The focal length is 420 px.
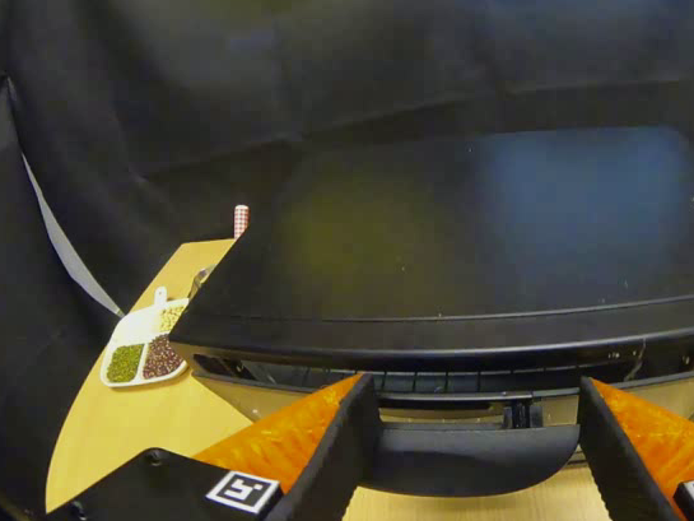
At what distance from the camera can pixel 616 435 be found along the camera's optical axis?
0.087 metres

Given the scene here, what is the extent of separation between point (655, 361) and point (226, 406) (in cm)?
38.3

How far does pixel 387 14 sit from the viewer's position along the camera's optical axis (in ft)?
1.581

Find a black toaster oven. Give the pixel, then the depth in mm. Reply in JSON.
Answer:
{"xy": [501, 246], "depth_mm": 182}

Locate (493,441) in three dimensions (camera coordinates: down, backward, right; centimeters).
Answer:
(7.3, -12.6, 4.5)

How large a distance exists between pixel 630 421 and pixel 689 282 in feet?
0.263

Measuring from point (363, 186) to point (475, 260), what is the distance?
0.386ft

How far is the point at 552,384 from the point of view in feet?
0.452

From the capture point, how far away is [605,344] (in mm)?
122

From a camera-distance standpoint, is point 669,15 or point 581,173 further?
point 669,15

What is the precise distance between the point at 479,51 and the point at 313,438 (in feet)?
1.869

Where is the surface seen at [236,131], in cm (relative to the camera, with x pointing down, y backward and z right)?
(-22.1, -62.0, -18.8)

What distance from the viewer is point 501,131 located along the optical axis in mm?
549

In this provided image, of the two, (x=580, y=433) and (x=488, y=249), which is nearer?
(x=580, y=433)

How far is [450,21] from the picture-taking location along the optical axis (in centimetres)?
47.0

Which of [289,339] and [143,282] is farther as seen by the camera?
[143,282]

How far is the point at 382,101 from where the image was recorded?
558 mm

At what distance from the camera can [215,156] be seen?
2.133 ft
